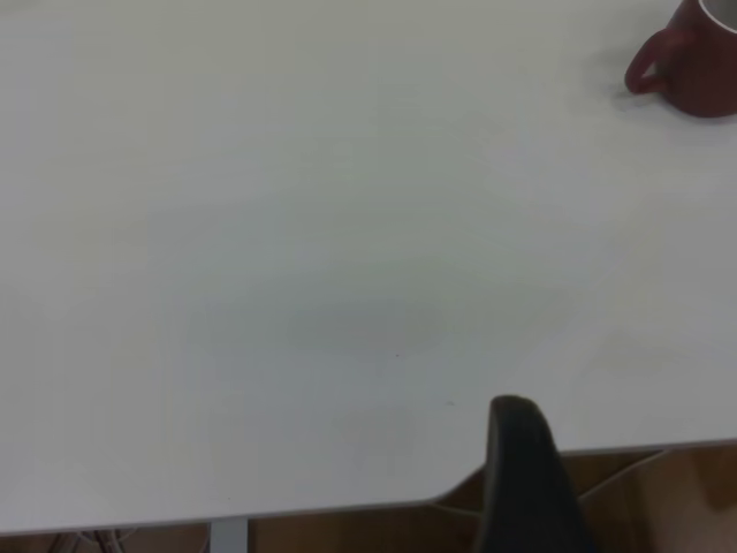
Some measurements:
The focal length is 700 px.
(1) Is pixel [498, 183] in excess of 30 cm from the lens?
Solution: Yep
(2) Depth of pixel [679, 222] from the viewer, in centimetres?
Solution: Its depth is about 53.6 cm.
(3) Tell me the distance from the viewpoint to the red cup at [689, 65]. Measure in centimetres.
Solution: About 53.7 cm from the camera.
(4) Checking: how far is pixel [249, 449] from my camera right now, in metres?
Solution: I'd say 0.463 m.
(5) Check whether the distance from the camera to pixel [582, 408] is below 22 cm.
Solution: Nope
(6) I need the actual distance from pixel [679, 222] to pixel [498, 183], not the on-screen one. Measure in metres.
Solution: ~0.138 m
